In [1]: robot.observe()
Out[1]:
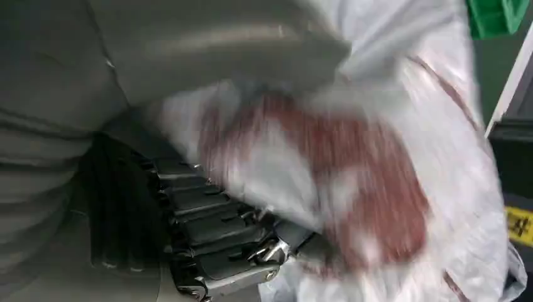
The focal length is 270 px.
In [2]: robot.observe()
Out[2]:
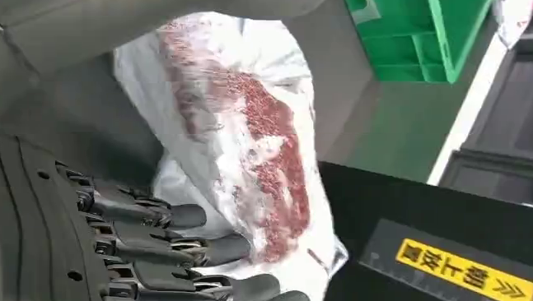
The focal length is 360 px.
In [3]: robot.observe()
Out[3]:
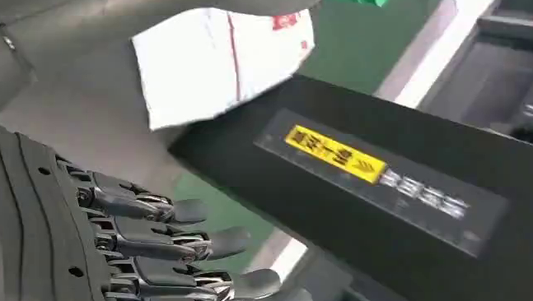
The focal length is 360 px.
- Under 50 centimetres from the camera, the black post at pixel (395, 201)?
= yes
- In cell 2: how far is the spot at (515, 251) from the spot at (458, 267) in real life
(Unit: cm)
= 4
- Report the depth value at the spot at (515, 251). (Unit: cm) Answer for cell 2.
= 28
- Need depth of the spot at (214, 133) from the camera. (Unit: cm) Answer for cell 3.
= 39
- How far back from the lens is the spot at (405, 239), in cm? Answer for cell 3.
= 27
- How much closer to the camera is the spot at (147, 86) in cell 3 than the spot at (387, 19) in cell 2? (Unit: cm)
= 8
